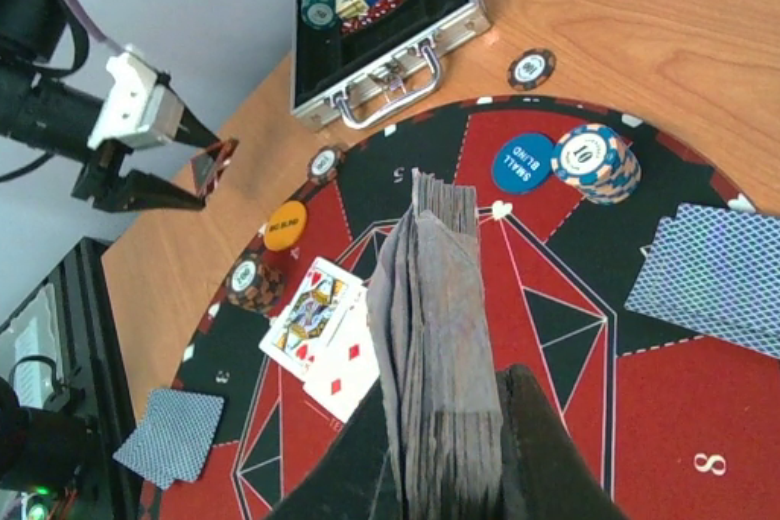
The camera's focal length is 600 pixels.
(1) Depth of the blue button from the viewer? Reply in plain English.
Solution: It's about 16.6 inches away.
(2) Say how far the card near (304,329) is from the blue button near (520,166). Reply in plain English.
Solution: approx 8.1 inches
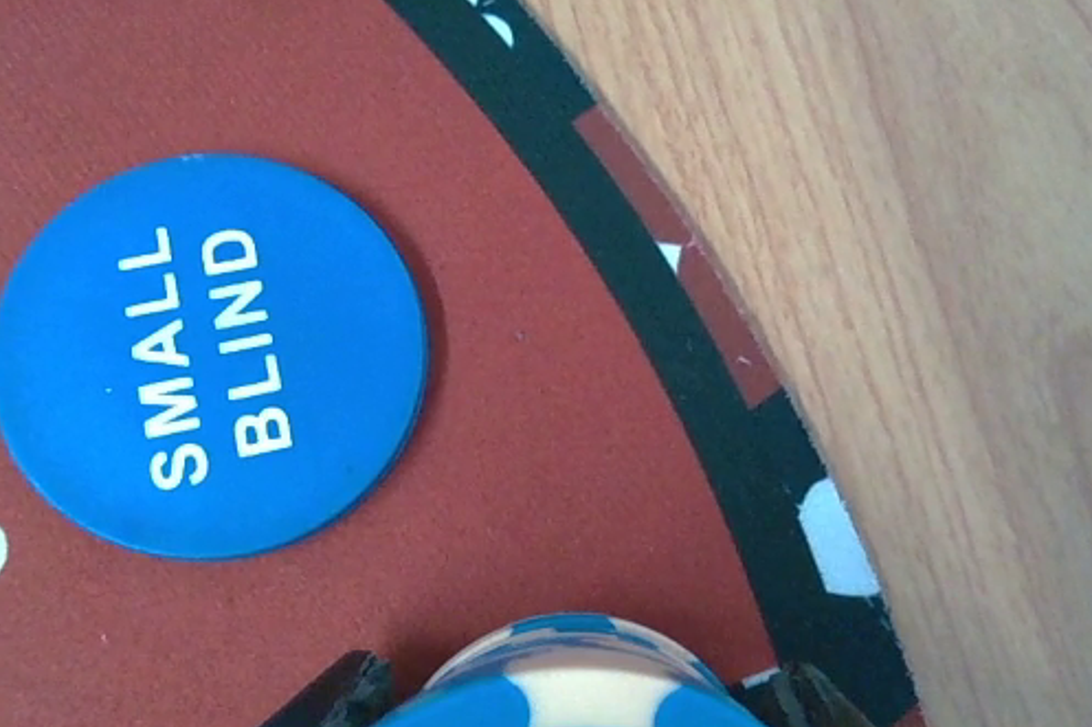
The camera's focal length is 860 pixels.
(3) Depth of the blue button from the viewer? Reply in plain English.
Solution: It's about 3.9 inches away.
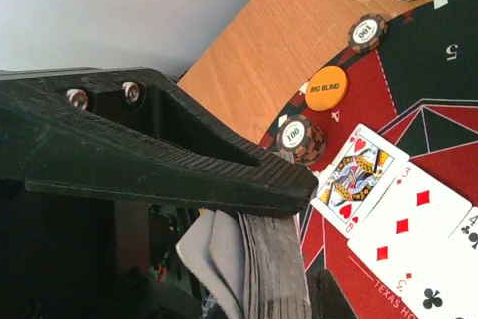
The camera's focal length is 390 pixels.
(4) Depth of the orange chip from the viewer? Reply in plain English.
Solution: It's about 15.4 inches away.
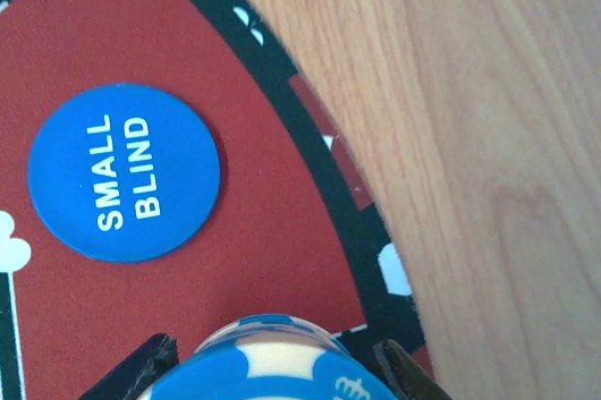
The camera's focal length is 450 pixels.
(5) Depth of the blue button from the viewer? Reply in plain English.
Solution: It's about 4.6 inches away.
